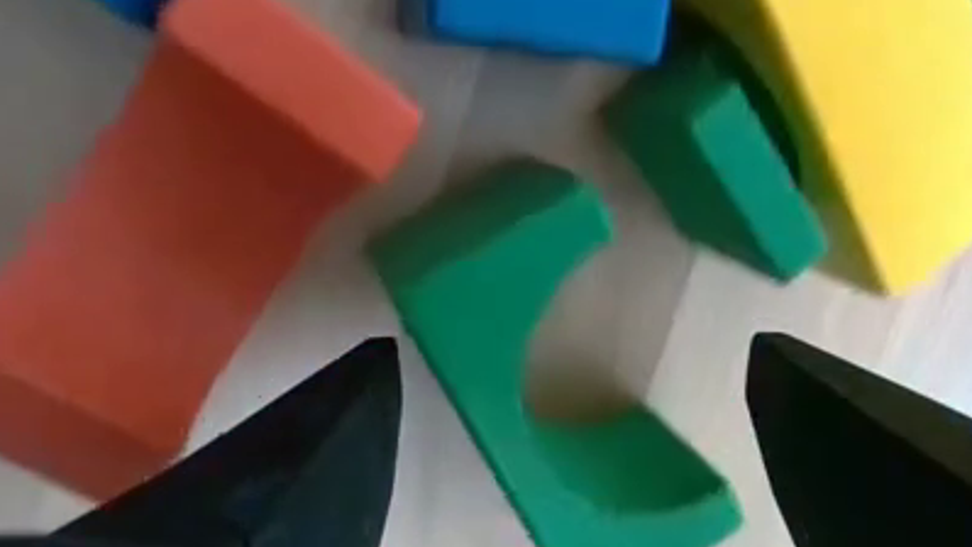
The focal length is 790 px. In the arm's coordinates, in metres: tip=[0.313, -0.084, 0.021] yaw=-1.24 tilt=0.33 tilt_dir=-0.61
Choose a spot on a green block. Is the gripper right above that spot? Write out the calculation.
Green block: pixel (623, 504)
Spot straight below the gripper: (510, 338)
Offset right in the image ≈ 0.010 m
Offset up in the image ≈ -0.019 m
Image right, in the arm's axes = (cos(yaw), sin(yaw)) = (cos(-1.24), sin(-1.24)) = (0.325, -0.946)
Image up, in the arm's axes = (-sin(yaw), cos(yaw)) = (0.946, 0.325)
Move = offset right · image right + offset up · image up = 0.010 · (0.325, -0.946) + (-0.019) · (0.946, 0.325) = (-0.015, -0.016) m
Target = tip + move = (0.313, -0.084) + (-0.015, -0.016) = (0.298, -0.100) m
Length of the move = √((-0.015)² + (-0.016)²) = 0.022 m
Lined up (within 0.02 m)? 0.022 ≥ 0.02, so no
